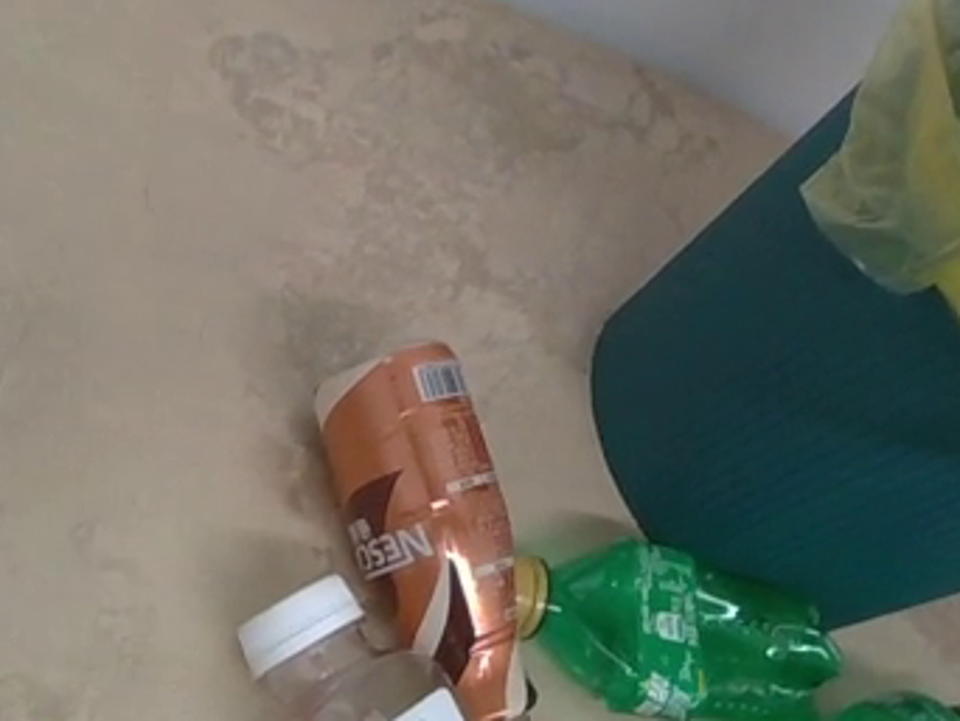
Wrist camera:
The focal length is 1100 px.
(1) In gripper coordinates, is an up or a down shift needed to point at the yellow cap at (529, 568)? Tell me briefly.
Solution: You'd move down.
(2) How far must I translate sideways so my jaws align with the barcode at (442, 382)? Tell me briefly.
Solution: 0.009m left, roughly.
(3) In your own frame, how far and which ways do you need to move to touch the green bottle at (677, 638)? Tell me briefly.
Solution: 0.086m right, 0.266m down and 0.255m forward.
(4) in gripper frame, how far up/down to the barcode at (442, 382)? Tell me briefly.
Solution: The gripper should go 0.155m down.
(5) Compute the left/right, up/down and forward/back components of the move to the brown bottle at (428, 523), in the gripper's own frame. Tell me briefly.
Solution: Go 0.013m left, 0.188m down and 0.233m forward.
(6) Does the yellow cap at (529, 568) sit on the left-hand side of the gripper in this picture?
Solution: no
